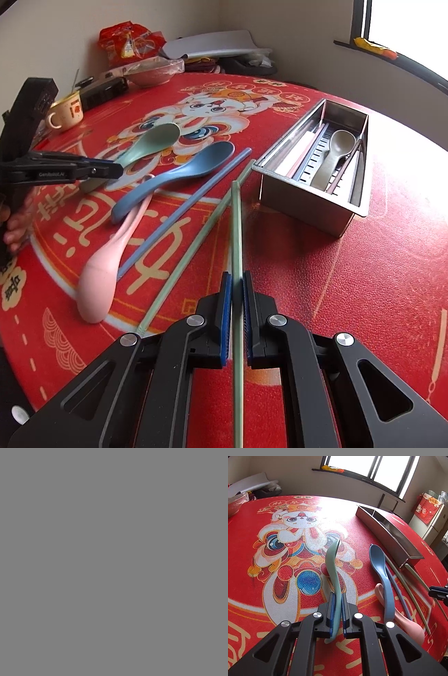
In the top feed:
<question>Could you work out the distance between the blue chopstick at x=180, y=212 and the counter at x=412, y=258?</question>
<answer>Around 22.9 centimeters, point to point.</answer>
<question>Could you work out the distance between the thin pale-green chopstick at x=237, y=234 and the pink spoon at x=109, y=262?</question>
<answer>Around 9.8 centimeters, point to point.</answer>
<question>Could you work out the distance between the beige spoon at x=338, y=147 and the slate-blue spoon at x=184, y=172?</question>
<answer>Around 19.8 centimeters, point to point.</answer>
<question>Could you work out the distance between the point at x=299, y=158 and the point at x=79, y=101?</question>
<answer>Around 53.9 centimeters, point to point.</answer>
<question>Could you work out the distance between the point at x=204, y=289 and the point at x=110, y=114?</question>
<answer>Around 48.5 centimeters, point to point.</answer>
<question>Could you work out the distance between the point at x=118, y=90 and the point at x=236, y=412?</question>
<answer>Around 77.7 centimeters, point to point.</answer>
